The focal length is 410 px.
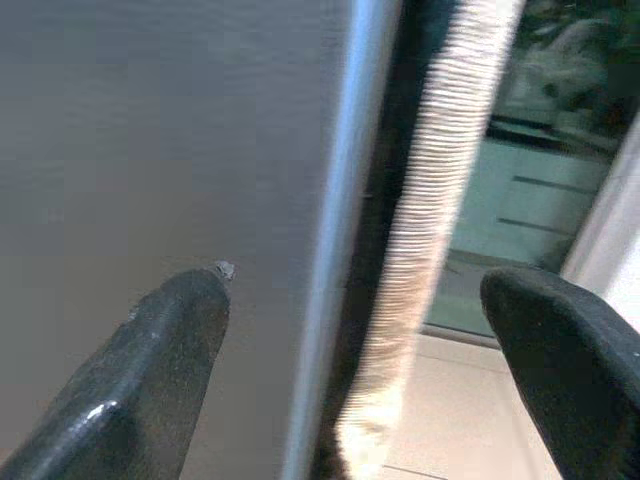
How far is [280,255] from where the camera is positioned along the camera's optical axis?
0.14 metres

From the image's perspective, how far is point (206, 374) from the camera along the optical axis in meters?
0.09

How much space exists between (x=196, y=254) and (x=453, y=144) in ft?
0.31

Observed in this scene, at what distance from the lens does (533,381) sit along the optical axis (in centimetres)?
7.9

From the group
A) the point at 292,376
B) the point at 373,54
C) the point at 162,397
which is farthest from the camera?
the point at 292,376

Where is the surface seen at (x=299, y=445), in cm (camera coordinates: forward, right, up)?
(19.2, -1.1, -9.4)

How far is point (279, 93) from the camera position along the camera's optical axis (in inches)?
4.65

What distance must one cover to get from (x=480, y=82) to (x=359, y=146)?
39 mm

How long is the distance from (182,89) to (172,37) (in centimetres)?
1.4

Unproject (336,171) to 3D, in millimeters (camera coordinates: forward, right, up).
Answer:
(129, 5, 23)

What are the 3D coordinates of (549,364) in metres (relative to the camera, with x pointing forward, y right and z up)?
(0.074, 0.041, -0.022)

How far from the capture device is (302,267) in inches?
5.74

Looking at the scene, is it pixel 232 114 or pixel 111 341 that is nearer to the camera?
pixel 111 341

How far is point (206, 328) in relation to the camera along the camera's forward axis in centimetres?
8.4

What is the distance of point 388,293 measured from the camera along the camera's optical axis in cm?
14.8

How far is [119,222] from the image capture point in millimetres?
140

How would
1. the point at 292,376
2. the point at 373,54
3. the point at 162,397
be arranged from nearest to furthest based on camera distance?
the point at 162,397, the point at 373,54, the point at 292,376

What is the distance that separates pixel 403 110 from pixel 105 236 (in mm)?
109

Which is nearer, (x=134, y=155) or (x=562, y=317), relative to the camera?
(x=562, y=317)

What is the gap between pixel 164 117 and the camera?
12.2 centimetres

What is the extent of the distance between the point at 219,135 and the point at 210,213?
2.7cm

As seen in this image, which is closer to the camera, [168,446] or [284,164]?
[168,446]

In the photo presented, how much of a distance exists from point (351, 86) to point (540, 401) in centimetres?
9.1
